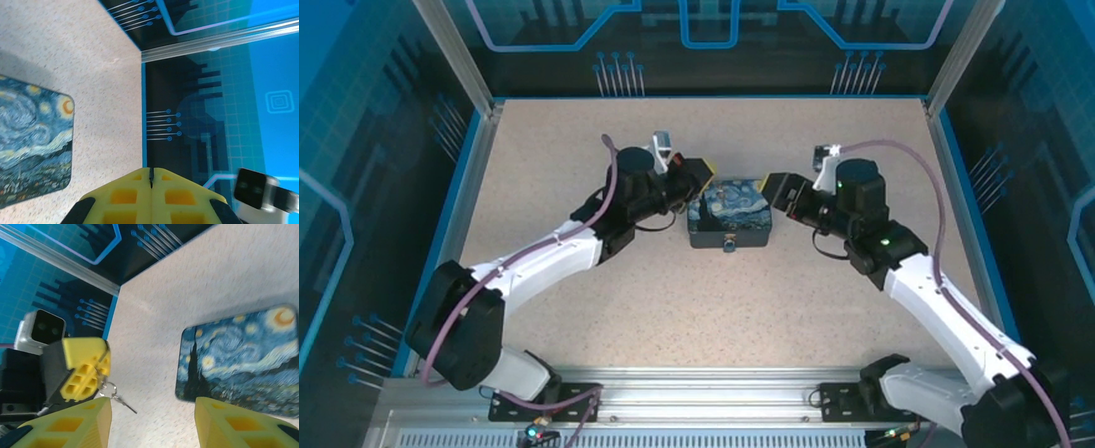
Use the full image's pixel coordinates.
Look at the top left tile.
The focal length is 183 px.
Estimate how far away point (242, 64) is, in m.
0.67
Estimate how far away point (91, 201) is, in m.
0.06
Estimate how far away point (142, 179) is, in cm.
7.7
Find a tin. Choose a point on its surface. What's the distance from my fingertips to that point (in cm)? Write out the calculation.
Where the fingertips would meet: at (152, 178), depth ≈ 9.3 cm
Tin: at (32, 140), depth ≈ 20.4 cm
Ahead = object depth − fingertip depth = 20.4 − 9.3 = 11.1 cm
Right of the fingertips ≈ -13.4 cm
Down from the fingertips ≈ -0.1 cm
Distance = √(ahead² + right² + down²) = √(11.1² + (-13.4)² + (-0.1)²) = 17.4 cm
